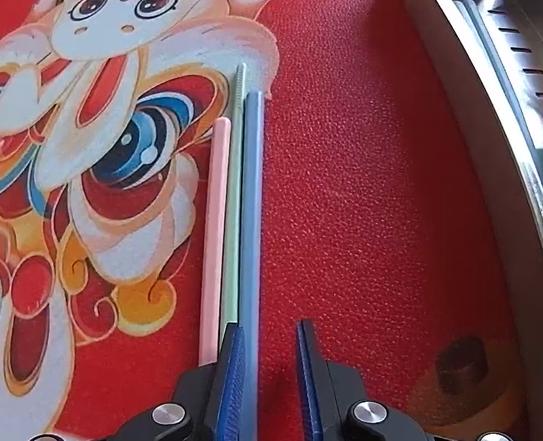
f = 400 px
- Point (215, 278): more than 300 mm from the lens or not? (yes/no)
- no
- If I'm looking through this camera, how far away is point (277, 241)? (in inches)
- around 5.8 in
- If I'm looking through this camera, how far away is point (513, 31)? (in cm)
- around 18.1 cm
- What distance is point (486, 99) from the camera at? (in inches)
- around 4.8 in
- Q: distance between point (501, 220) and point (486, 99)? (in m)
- around 0.043 m
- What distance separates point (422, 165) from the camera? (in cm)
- around 15.3 cm
